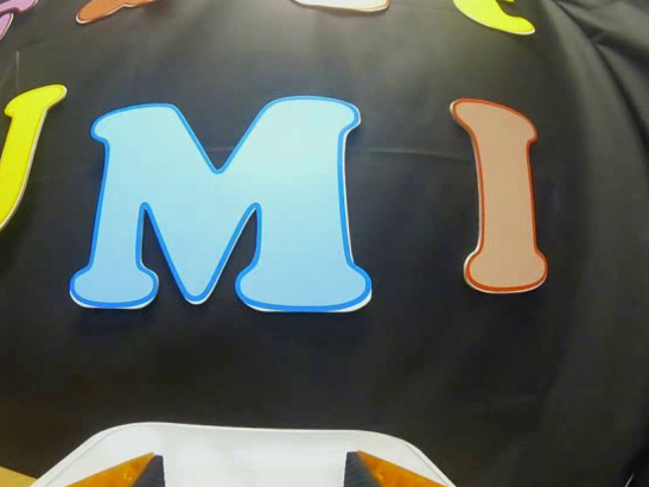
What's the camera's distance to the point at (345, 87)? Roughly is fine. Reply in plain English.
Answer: In this image, the depth of the point at (345, 87) is roughly 48 centimetres.
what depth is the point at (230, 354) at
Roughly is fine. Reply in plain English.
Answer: Measured from the camera, the point at (230, 354) is 40 centimetres away.
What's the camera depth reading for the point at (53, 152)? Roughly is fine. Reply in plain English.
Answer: In this image, the depth of the point at (53, 152) is roughly 42 centimetres.
